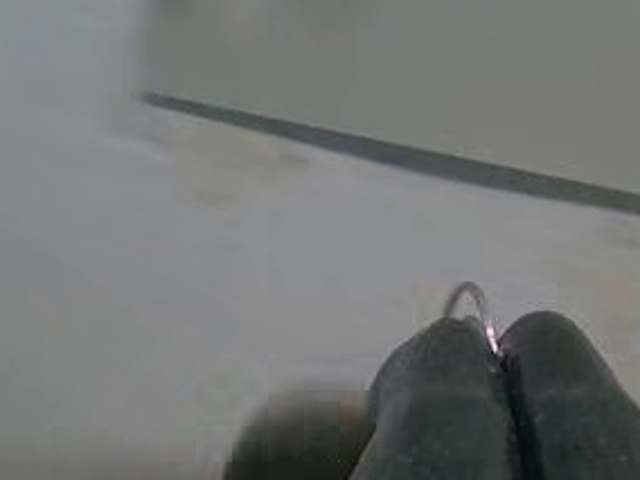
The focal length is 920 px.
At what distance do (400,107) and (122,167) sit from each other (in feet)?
0.570

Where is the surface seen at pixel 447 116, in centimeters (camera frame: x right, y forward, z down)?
(6.2, 44.7, -6.0)

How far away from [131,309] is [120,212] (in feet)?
0.195

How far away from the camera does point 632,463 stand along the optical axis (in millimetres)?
66

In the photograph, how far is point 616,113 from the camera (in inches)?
16.21

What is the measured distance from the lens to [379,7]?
448 mm

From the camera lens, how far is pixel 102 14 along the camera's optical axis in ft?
1.698

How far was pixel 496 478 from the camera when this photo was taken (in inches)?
2.60

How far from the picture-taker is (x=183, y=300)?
54.5cm

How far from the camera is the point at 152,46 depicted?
50.9cm

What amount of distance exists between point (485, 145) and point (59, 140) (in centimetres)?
25.5

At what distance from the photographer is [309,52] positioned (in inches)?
18.52

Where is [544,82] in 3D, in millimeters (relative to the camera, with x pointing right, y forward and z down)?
(104, 422, -73)

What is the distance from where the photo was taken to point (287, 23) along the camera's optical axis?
1.545ft

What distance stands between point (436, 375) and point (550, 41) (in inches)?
14.39

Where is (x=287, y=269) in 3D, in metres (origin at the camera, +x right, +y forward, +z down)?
(-0.017, 0.510, 0.017)
